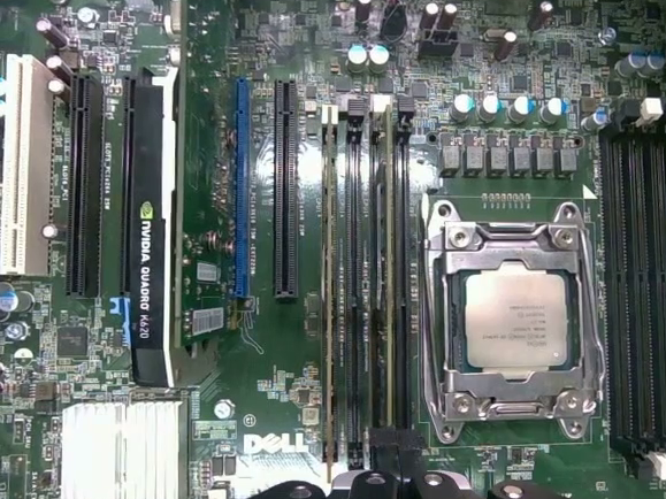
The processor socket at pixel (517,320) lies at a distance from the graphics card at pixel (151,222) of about 0.14 m.
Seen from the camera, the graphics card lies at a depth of 0.12 m.
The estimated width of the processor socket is 0.04 m.
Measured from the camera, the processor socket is 0.19 m away.
